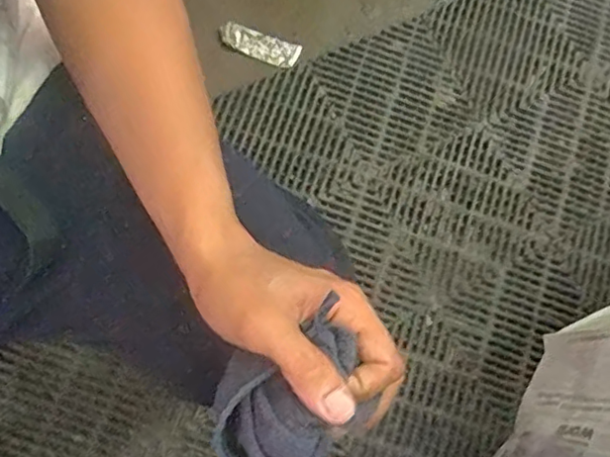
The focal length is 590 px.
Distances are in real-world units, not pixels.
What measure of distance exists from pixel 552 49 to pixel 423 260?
394 mm

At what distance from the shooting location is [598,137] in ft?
2.984

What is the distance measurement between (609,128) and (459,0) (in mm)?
295

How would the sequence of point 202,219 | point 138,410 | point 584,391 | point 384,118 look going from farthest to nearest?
point 384,118 → point 138,410 → point 584,391 → point 202,219

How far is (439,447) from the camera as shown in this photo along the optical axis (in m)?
0.778

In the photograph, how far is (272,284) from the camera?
33.6 cm

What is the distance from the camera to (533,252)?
0.855m

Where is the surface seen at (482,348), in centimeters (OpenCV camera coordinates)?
(24.0, 16.3, 81.4)

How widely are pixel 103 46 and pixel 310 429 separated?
10.73 inches

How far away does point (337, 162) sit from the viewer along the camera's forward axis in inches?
33.49

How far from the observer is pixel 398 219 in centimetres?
85.0

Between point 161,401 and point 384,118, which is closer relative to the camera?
point 161,401

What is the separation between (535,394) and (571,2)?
2.156 ft

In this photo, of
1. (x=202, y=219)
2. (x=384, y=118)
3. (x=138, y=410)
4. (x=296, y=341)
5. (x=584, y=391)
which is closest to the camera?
(x=296, y=341)

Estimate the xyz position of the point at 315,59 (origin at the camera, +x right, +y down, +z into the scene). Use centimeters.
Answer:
(1.5, -25.1, 88.7)

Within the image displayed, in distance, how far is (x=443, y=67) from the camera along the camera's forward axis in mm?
904

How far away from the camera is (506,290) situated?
0.845 m

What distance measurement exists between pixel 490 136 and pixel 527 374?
1.129ft

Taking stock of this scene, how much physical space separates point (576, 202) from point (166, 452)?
26.30 inches

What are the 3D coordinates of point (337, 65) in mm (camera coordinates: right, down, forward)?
(47, -241, 883)

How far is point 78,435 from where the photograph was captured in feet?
2.372
